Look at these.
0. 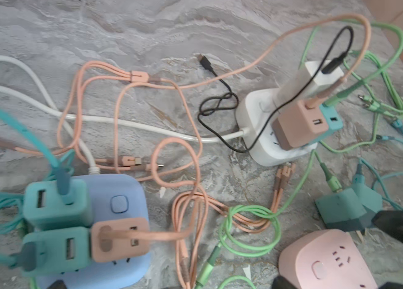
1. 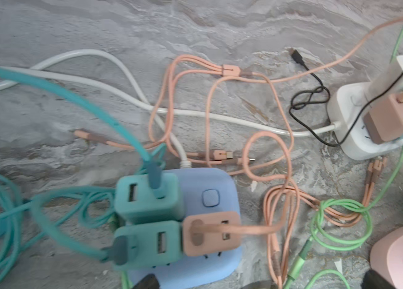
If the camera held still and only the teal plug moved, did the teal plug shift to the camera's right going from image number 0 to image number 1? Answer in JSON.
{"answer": "yes"}
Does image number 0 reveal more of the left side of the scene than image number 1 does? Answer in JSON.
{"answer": "no"}
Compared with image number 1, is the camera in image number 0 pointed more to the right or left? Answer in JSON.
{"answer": "right"}
